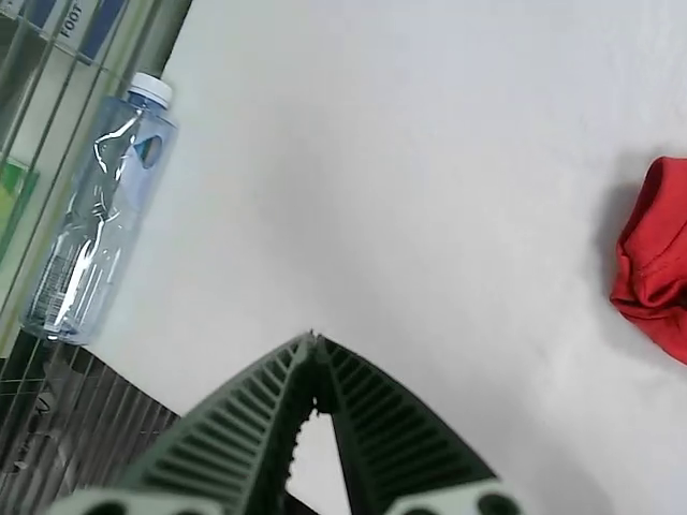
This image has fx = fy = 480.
Please tell me the depth of the point at 279,359 as seen from the camera.
=> 11.5 centimeters.
Need the farther of the point at 641,253 and the point at 133,479 from the camera.
=> The point at 641,253.
Kindly provide the distance between the point at 641,253 and the point at 50,440.
=> 135.2 centimeters.
What's the range from the camera to the point at 623,465?
=> 25.8 centimeters.
What's the distance to the point at 628,332 from the camera position?
=> 26.7 centimeters.
How far back from the lens is the point at 50,440?
=> 118.3 centimeters.
Work out how far the point at 503,170 is from the camera's viewpoint.
=> 31.0 centimeters.
Next, the distance between the point at 623,465 and the point at 133,479.
=> 26.5 centimeters.
